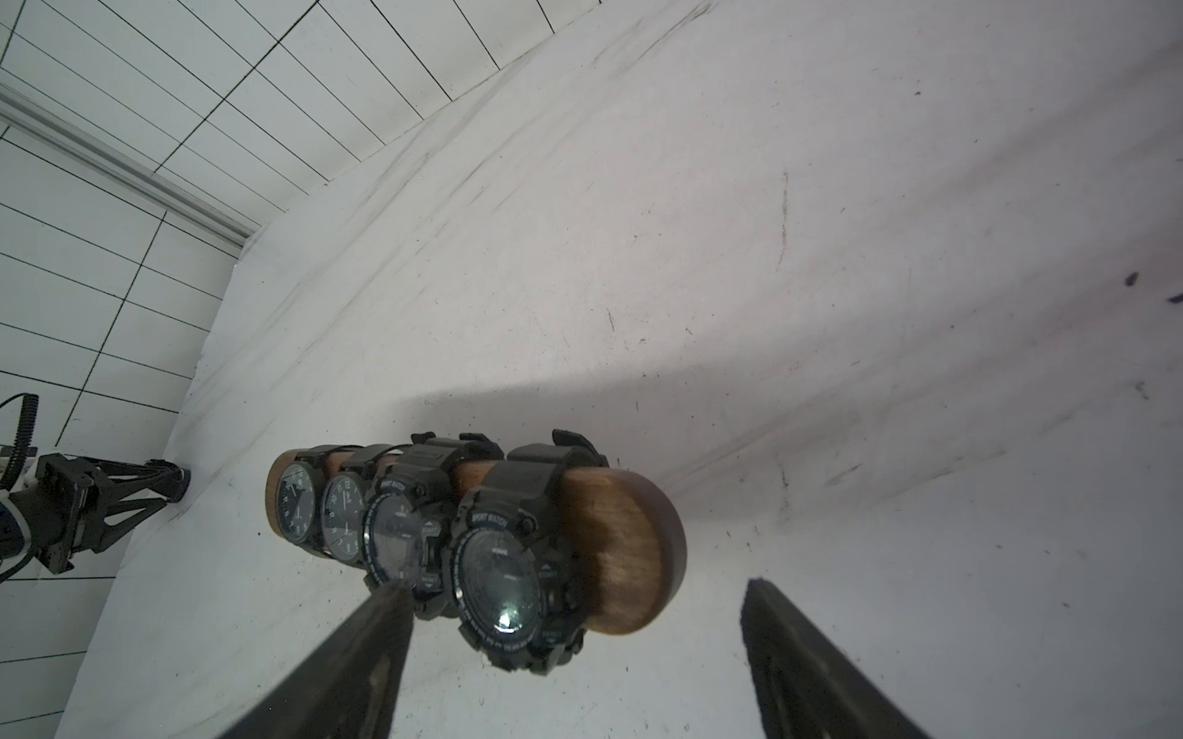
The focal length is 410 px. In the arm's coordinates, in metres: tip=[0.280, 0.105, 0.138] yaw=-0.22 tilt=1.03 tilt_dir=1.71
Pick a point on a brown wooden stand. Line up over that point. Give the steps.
Brown wooden stand: pixel (621, 524)
Where the gripper would land: (649, 602)
Gap right in the image ≈ -0.006 m
Gap up in the image ≈ 0.021 m
Image right, in the arm's axes = (cos(yaw), sin(yaw)) = (cos(-0.22), sin(-0.22)) = (0.976, -0.218)
Image up, in the arm's axes = (-sin(yaw), cos(yaw)) = (0.218, 0.976)
Move = gap right * image right + gap up * image up = -0.006 * (0.976, -0.218) + 0.021 * (0.218, 0.976) = (-0.001, 0.022) m
Goal = tip + move = (0.280, 0.105) + (-0.001, 0.022) = (0.279, 0.127) m
Length of the move = sqrt((-0.001)^2 + 0.022^2) = 0.022 m
Lined up to begin with (within 0.02 m)? 0.022 >= 0.02, so no
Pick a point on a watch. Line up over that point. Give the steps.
Watch: pixel (515, 573)
Where the gripper would land: (649, 602)
Gap right in the image ≈ -0.041 m
Gap up in the image ≈ 0.007 m
Image right, in the arm's axes = (cos(yaw), sin(yaw)) = (cos(-0.22), sin(-0.22)) = (0.976, -0.218)
Image up, in the arm's axes = (-sin(yaw), cos(yaw)) = (0.218, 0.976)
Move = gap right * image right + gap up * image up = -0.041 * (0.976, -0.218) + 0.007 * (0.218, 0.976) = (-0.038, 0.016) m
Goal = tip + move = (0.280, 0.105) + (-0.038, 0.016) = (0.242, 0.121) m
Length of the move = sqrt((-0.038)^2 + 0.016^2) = 0.041 m
Lined up to begin with (within 0.02 m)? 0.041 >= 0.02, so no
